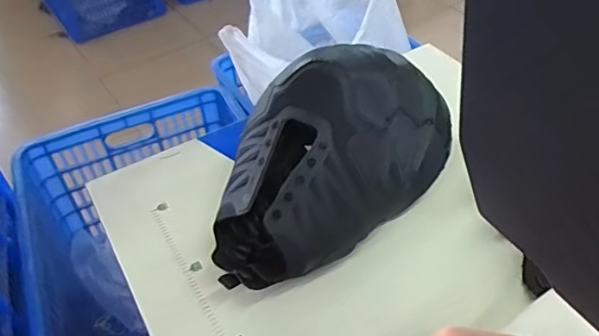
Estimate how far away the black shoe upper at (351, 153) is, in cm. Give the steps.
Edge pixels: (212, 261), (430, 81)
Physical size ≈ 28.0 cm
Apparent size = √((430 - 212)² + (261 - 81)²) = 283 px
Focal length ≈ 530 px
Distance from the camera = focal length × physical size / apparent size = 530 × 28.0 / 283 = 52.4 cm
